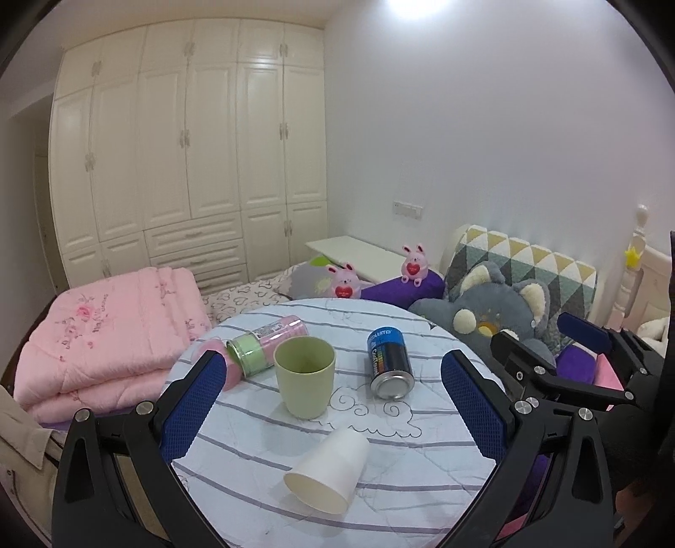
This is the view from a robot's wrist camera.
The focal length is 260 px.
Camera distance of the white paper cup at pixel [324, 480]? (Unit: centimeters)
17.9 centimeters

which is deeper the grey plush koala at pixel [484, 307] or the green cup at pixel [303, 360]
the grey plush koala

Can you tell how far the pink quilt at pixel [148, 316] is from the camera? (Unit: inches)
33.3 inches

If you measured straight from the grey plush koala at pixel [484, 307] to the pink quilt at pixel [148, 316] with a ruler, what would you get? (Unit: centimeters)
127.1 centimeters

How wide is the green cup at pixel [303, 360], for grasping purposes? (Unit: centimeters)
6.9 centimeters

